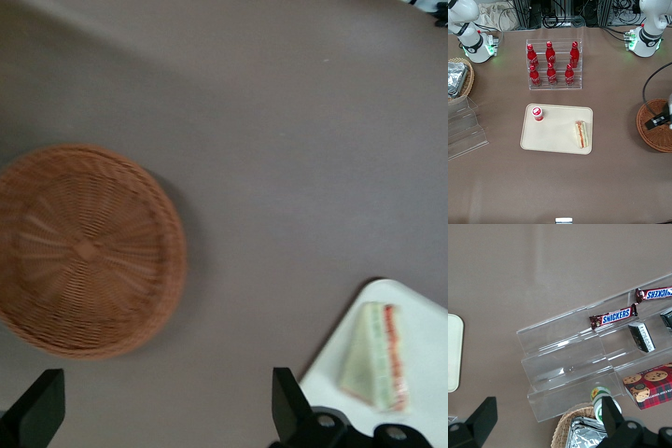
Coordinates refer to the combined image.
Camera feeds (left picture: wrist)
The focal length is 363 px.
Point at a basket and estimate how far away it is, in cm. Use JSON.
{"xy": [86, 252], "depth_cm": 51.9}
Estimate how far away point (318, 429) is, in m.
0.10
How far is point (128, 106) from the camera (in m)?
0.50
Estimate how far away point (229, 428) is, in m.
0.56
